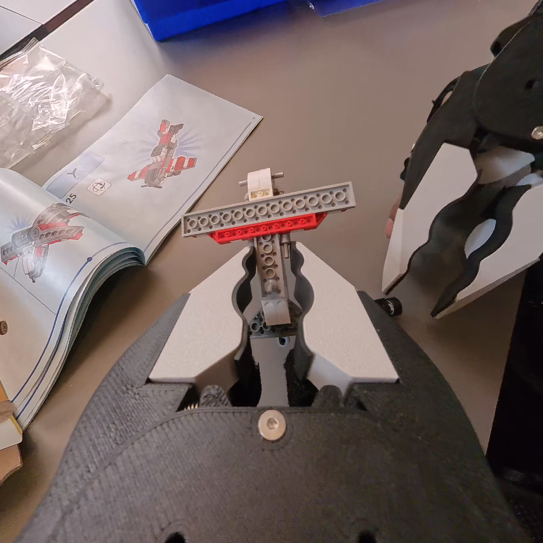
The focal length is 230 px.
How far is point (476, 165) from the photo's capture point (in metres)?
0.145

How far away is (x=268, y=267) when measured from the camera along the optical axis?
0.144 m

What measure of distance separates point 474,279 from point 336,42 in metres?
0.326

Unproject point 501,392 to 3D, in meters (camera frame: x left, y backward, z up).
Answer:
(-0.193, -0.191, -0.101)

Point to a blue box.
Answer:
(205, 14)

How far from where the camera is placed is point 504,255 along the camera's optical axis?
5.23 inches

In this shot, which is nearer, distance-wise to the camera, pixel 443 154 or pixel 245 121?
pixel 443 154

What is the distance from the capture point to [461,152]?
12.9 cm

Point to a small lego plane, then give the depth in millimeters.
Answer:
(269, 210), 146 millimeters

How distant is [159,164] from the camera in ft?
0.740

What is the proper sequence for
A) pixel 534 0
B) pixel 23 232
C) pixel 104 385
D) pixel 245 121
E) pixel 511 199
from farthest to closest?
pixel 534 0 > pixel 245 121 > pixel 23 232 > pixel 511 199 > pixel 104 385

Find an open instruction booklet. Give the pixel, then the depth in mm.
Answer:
(117, 205), 208 mm

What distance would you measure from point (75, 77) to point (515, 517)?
52.0 cm

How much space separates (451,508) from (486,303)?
0.210 m

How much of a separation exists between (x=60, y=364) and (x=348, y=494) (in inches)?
8.05

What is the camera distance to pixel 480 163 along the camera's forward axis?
14.5cm

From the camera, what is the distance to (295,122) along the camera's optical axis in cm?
24.5

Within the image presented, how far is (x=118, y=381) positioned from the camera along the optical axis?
6.3 cm

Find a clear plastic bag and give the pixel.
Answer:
[38, 97]

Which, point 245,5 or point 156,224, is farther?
point 245,5

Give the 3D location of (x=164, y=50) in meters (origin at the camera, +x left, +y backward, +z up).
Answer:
(0.129, -0.275, 0.266)
